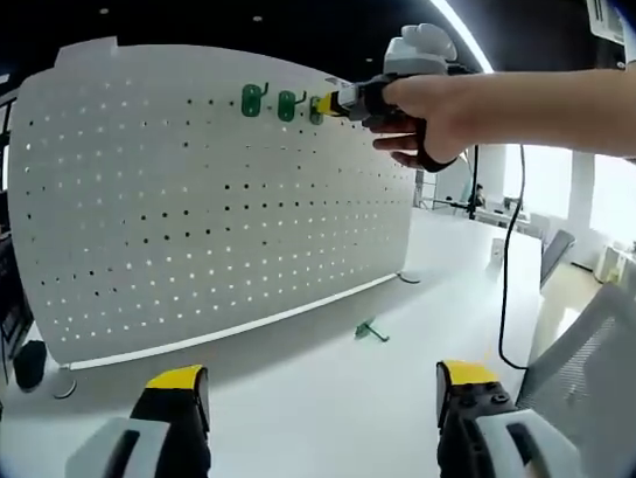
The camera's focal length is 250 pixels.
[INFO] the pegboard @ (210, 201) depth value: 0.27 meters
[INFO] which farther the spot at (308, 75) vs the tabletop @ (318, 434): the spot at (308, 75)
[INFO] the spot at (349, 359) distance from lens: 0.29 meters
[INFO] the spot at (303, 179) to the pegboard @ (210, 201) dist: 0.14 meters
[INFO] distance camera to the spot at (303, 117): 0.32 meters
